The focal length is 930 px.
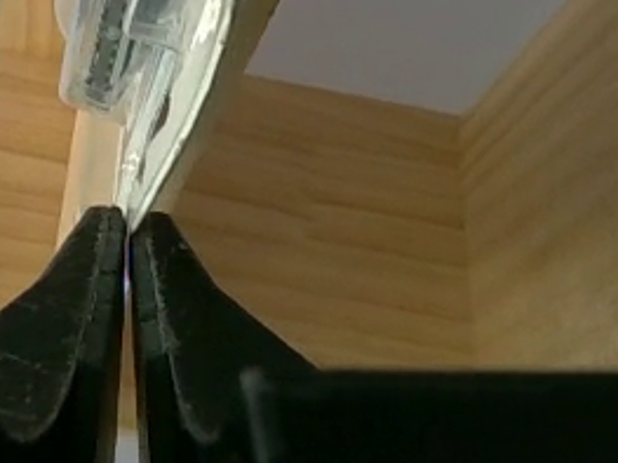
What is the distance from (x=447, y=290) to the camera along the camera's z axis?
0.504 meters

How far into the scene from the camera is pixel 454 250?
515 millimetres

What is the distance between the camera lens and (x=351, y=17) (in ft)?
2.133

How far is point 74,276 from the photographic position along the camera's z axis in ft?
0.350

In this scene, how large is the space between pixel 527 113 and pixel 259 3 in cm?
35.2

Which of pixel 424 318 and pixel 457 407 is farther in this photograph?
pixel 424 318

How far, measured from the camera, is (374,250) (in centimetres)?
49.9

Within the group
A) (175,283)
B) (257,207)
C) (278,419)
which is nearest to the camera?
(278,419)

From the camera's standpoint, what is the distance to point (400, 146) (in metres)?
0.530

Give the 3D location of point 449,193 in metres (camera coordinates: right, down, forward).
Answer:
(0.075, -0.022, 0.527)

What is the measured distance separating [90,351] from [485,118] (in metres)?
0.449

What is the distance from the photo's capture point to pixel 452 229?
51.9cm

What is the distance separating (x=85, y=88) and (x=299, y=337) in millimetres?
335

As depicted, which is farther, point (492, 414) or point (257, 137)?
point (257, 137)

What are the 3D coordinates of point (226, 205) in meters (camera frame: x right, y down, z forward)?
(-0.042, -0.013, 0.479)

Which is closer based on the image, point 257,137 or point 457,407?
point 457,407

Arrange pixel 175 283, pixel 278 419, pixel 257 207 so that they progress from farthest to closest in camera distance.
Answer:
pixel 257 207 > pixel 175 283 > pixel 278 419

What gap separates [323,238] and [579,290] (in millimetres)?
129

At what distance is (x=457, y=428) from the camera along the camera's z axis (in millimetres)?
35

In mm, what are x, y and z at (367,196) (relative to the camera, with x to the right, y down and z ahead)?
(30, -20, 510)

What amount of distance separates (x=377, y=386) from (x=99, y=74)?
11.0 centimetres

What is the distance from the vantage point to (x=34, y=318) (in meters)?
0.094

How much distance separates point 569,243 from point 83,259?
341 mm
